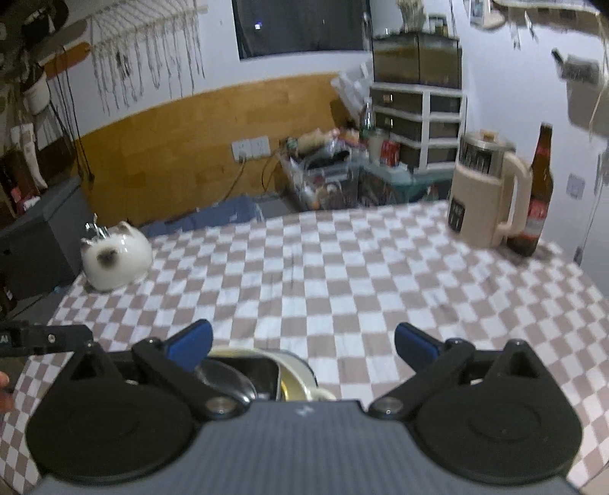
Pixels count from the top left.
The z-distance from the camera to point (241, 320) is 42cm.
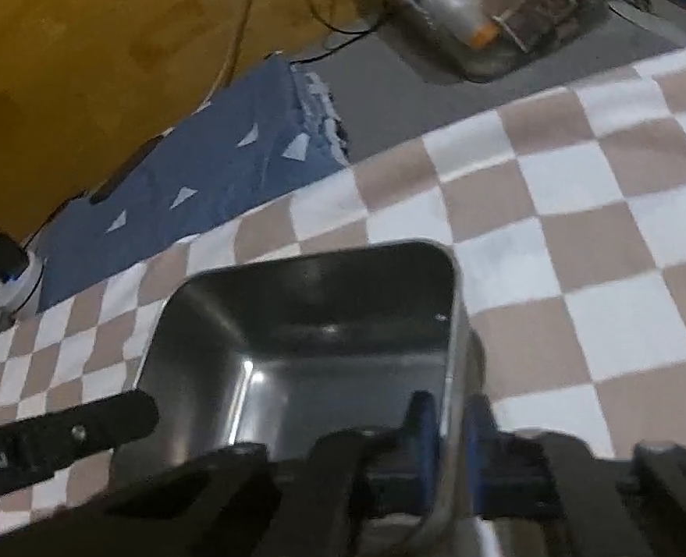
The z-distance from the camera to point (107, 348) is 32cm.
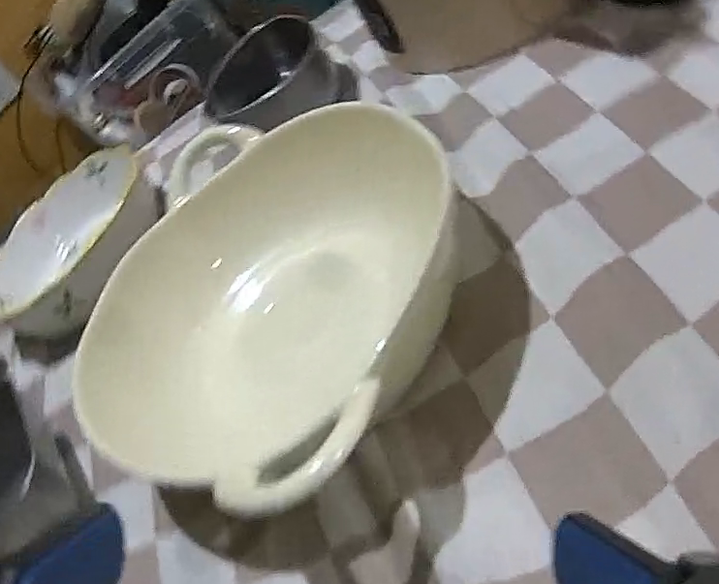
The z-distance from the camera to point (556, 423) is 22cm.
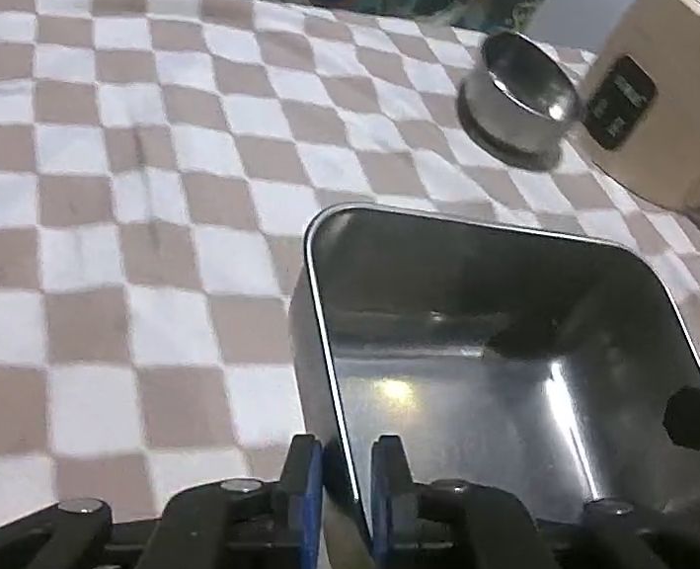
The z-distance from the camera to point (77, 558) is 8cm.
